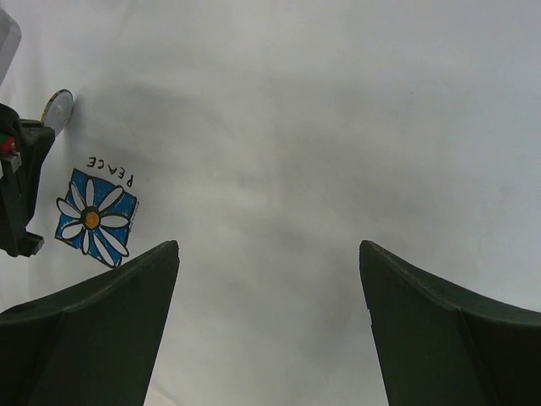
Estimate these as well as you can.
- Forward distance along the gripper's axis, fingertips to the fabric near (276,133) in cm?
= 9.5
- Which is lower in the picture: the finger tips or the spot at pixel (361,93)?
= the finger tips
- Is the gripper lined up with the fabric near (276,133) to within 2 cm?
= yes
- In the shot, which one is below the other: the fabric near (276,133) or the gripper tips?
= the gripper tips
